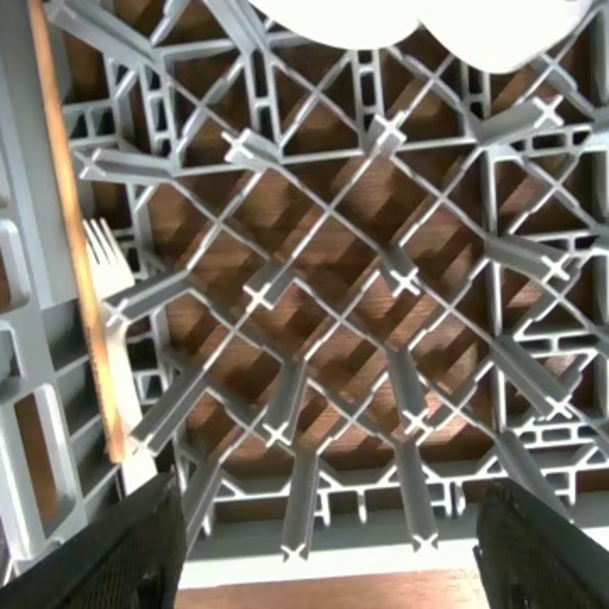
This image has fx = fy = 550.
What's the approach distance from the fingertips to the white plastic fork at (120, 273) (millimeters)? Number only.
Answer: 178
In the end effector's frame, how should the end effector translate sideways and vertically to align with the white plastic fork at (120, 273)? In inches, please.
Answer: left: 4.1, then down: 1.1
